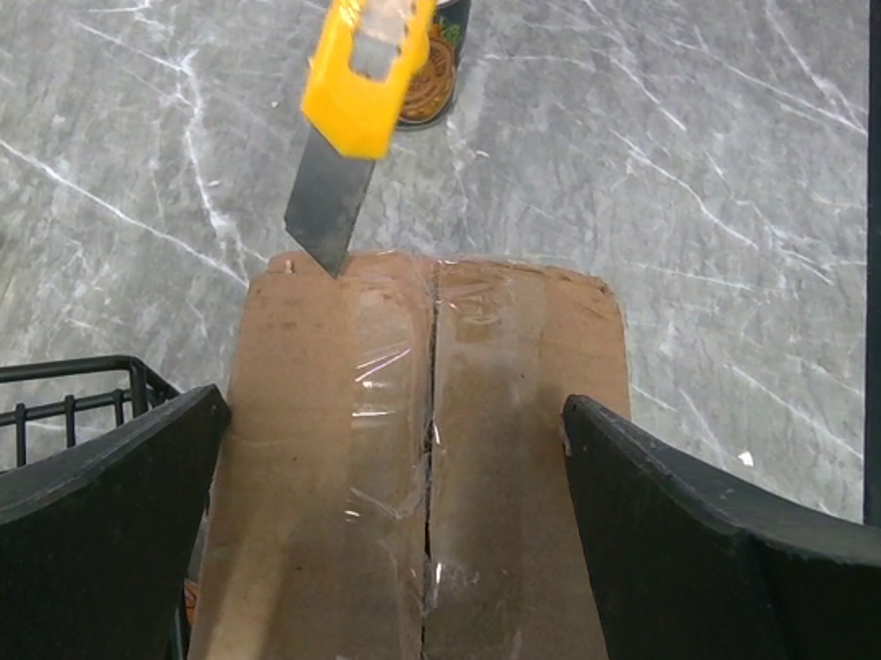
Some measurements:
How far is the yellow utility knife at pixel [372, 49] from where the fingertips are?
Close to 8cm.
